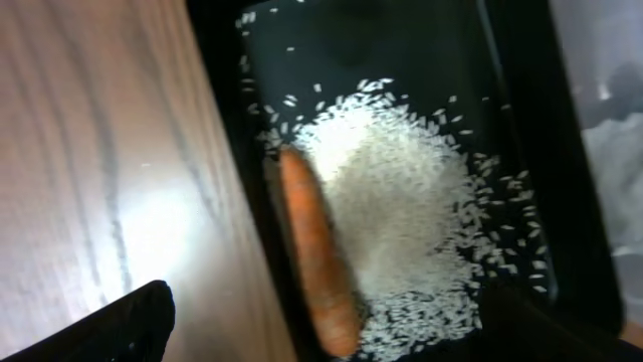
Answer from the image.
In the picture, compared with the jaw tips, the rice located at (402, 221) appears higher.
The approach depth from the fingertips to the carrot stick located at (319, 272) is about 7.6 cm.
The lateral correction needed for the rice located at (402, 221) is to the right.
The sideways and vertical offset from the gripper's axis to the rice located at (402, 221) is 5.1 cm right and 4.4 cm down.
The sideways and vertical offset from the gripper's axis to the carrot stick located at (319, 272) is 0.2 cm left and 5.8 cm down.
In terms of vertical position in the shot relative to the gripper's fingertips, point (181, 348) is further down.
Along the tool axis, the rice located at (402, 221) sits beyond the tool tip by 10.9 cm.
